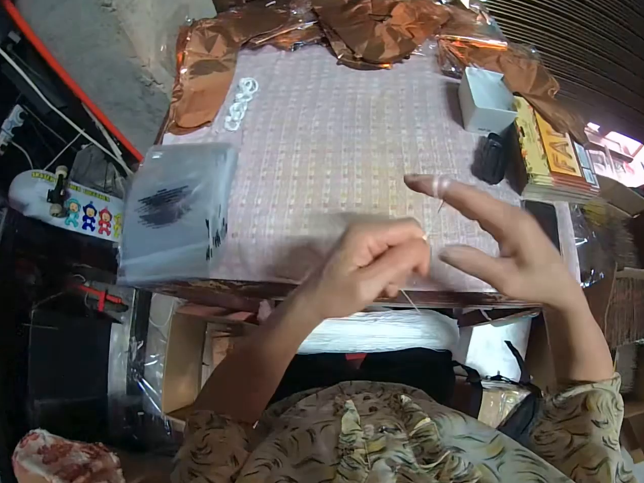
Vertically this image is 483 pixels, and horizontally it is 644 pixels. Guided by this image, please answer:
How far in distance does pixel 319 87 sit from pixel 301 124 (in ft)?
0.362

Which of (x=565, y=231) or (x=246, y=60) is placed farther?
(x=246, y=60)

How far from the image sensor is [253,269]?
49.3 centimetres

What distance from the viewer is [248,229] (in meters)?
0.524

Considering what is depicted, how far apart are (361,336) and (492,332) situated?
0.612m

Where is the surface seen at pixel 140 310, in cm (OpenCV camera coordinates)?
(-76.0, 27.5, 113.0)

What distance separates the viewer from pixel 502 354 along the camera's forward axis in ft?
2.943

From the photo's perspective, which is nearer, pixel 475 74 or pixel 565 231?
pixel 565 231

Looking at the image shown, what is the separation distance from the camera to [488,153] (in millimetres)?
515

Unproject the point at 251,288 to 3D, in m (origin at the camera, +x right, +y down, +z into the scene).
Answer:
(-0.112, 0.074, 0.485)

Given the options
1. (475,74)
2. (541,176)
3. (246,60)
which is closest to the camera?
(541,176)

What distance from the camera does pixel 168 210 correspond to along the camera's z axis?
0.528 m

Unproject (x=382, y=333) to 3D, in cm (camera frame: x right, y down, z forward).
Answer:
(11.8, 17.9, 58.6)

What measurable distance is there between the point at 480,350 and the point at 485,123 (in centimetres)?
74.4

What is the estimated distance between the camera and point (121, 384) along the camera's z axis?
3.167 feet

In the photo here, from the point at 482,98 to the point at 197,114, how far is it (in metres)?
0.602

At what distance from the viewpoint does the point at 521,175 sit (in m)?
0.498

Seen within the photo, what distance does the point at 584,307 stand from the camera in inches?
8.24

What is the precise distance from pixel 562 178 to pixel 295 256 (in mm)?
490

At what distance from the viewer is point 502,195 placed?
19.39 inches

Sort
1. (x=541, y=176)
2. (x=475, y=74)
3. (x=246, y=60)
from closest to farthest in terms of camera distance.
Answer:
(x=541, y=176), (x=475, y=74), (x=246, y=60)

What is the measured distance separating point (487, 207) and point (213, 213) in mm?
435
